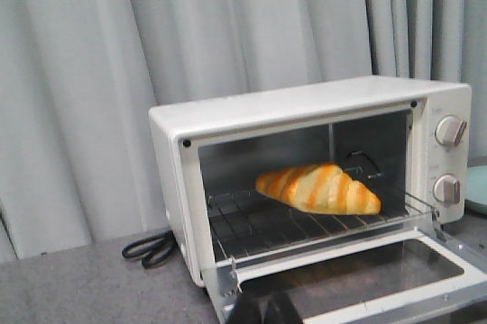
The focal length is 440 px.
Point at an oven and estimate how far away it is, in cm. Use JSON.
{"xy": [368, 276], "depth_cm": 52.1}
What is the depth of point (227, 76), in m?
0.69
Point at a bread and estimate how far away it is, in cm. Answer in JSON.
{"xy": [314, 188], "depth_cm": 49.7}
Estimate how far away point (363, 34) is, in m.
0.78
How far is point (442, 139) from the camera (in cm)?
51.4
